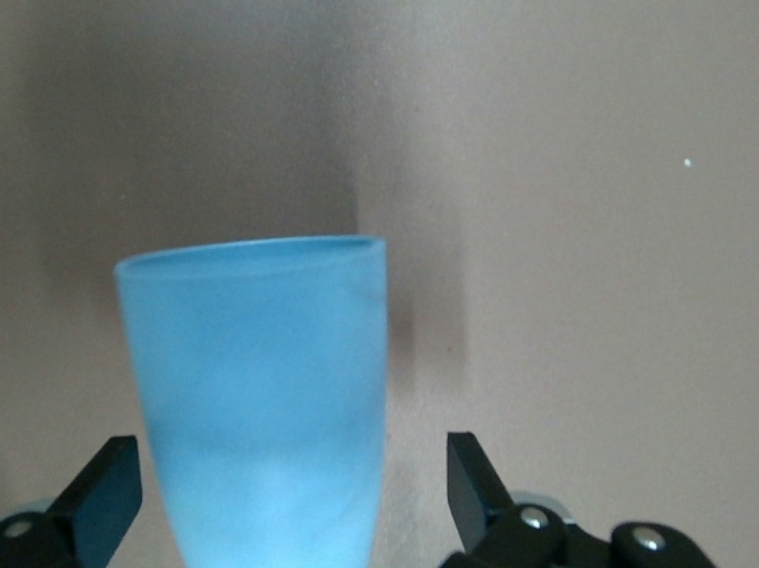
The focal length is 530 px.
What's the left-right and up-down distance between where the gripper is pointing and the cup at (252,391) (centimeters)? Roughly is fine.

Move 1cm to the left and 3cm up to align with the cup at (252,391).

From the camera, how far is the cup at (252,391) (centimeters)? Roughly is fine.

Depth: 13cm.

